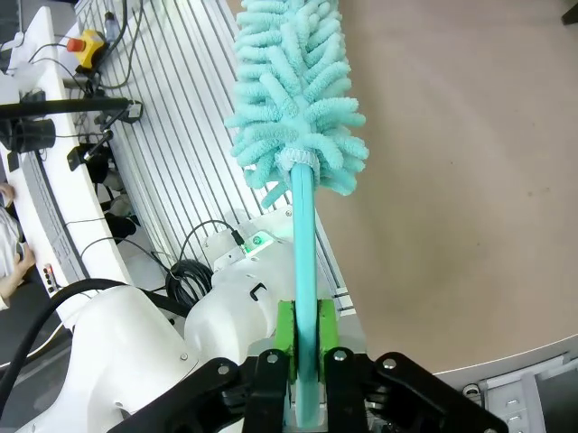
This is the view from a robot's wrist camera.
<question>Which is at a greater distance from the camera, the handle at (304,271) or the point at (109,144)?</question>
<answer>The point at (109,144).</answer>
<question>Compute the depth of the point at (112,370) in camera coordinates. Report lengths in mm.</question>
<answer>273 mm.</answer>
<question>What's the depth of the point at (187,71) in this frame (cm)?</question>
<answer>59.1 cm.</answer>
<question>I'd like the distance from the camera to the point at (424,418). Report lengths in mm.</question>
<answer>81 mm.</answer>
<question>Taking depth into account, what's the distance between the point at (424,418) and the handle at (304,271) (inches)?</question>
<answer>2.9 in.</answer>
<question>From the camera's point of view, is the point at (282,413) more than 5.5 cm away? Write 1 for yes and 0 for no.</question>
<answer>1</answer>
